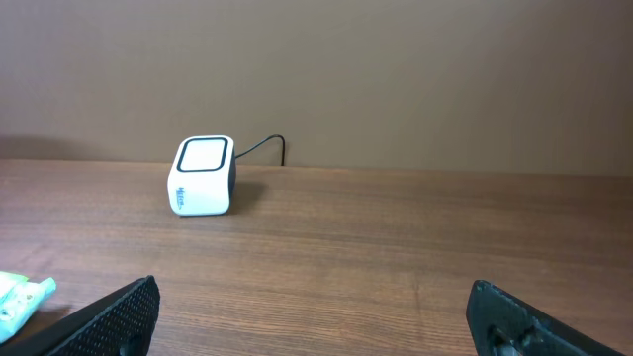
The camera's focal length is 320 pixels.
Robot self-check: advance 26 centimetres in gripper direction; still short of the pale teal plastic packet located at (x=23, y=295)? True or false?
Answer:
false
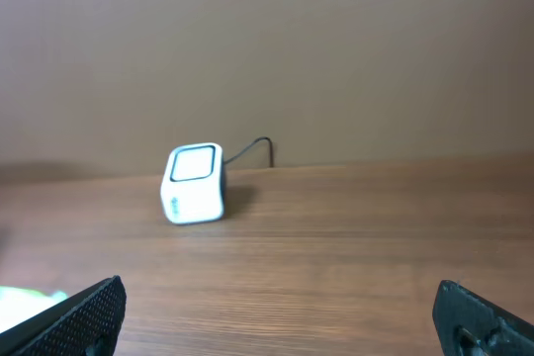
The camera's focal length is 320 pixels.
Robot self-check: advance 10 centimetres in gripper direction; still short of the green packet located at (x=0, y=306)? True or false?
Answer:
true
